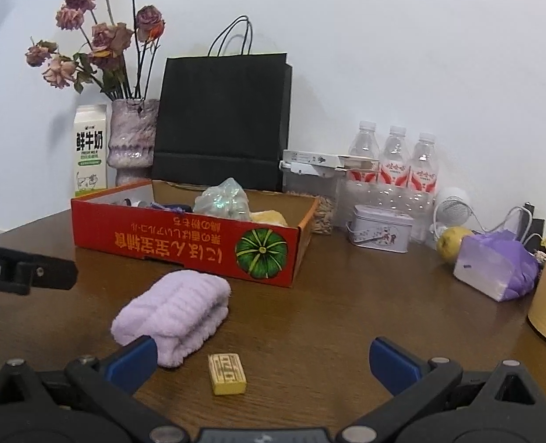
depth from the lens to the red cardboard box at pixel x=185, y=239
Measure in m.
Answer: 0.37 m
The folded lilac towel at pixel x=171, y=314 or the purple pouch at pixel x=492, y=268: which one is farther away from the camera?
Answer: the purple pouch
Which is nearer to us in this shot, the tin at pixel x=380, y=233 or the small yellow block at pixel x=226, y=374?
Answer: the small yellow block
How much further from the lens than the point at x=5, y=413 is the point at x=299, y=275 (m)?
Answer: 0.35 m
